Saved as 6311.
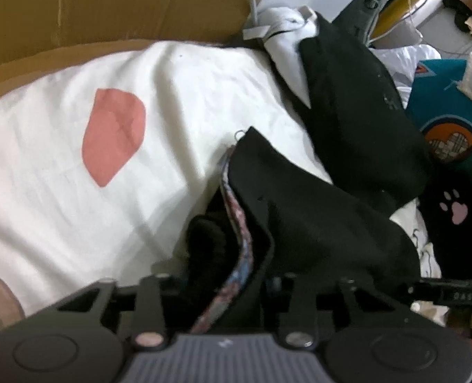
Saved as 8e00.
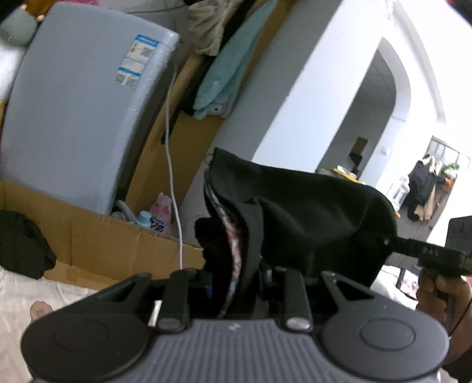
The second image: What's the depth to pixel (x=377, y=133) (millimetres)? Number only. 2801
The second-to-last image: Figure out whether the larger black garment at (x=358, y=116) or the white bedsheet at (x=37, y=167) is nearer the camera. white bedsheet
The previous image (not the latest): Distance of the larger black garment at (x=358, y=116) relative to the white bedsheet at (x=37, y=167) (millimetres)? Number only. 322
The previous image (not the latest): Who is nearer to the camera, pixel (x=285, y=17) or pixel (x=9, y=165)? pixel (x=9, y=165)
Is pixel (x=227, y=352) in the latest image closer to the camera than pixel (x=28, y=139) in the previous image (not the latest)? Yes
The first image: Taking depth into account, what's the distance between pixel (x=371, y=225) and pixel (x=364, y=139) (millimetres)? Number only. 108
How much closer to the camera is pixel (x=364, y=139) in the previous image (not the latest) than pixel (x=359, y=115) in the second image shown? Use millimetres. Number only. 2812
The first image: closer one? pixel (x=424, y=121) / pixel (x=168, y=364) pixel (x=168, y=364)
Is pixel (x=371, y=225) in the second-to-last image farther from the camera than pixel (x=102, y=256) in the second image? No
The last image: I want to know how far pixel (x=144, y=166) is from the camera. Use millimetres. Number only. 811
